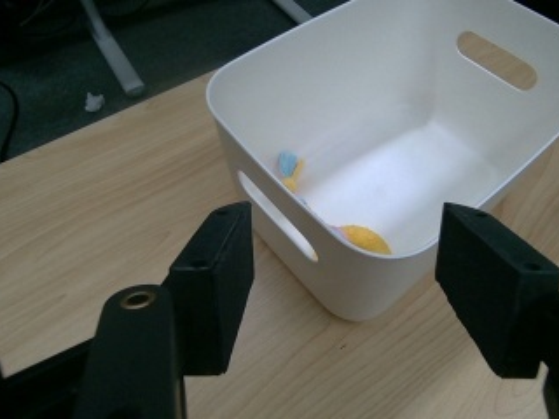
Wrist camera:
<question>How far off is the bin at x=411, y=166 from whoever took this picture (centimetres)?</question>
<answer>38.7 cm.</answer>
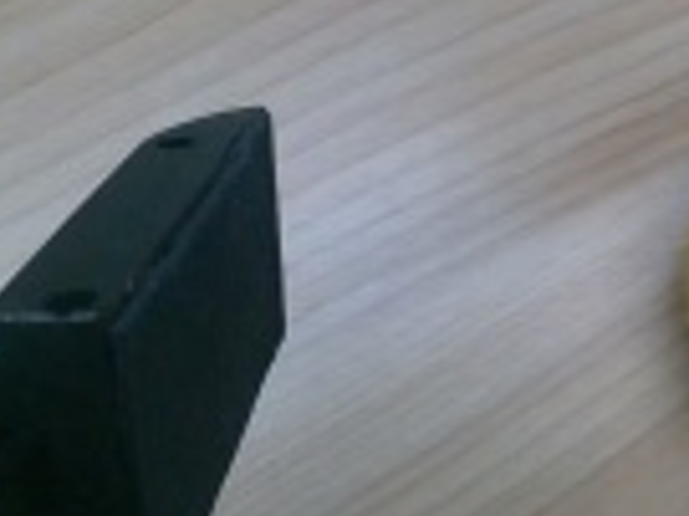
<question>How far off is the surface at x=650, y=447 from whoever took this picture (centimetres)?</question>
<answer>17.3 cm.</answer>
